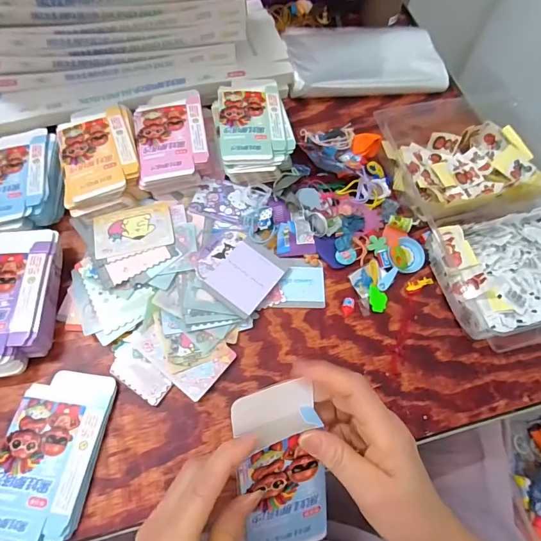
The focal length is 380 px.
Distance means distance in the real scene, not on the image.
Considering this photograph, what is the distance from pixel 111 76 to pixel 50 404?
1.380 feet

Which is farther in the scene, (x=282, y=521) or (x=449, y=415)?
(x=449, y=415)

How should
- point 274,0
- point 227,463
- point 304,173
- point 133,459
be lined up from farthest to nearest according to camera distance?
point 274,0
point 304,173
point 133,459
point 227,463

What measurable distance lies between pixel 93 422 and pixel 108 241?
19.4 centimetres

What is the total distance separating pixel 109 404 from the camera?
0.370 metres

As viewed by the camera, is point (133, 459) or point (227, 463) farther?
point (133, 459)

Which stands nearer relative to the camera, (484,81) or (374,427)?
(374,427)

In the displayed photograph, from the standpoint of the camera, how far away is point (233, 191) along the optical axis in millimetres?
483

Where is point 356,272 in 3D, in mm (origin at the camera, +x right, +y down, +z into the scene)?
(103, 2, 448)

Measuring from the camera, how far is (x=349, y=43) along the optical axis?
24.35 inches

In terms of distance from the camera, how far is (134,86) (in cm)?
52.8

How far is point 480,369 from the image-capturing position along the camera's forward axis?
411 millimetres

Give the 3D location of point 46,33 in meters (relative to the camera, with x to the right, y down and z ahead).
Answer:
(-0.263, -0.279, 0.441)

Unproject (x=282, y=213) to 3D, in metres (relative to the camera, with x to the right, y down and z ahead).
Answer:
(0.015, -0.071, 0.465)

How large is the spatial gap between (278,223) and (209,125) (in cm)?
18.4

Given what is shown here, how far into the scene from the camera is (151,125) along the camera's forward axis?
485mm

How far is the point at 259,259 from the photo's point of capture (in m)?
0.440

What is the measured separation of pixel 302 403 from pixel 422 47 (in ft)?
1.999

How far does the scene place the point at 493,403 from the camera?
0.396 meters

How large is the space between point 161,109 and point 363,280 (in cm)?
34.3

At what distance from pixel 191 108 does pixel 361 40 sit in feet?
1.086

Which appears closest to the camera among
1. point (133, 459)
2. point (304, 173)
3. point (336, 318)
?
point (133, 459)

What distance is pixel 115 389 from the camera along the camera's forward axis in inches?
14.89
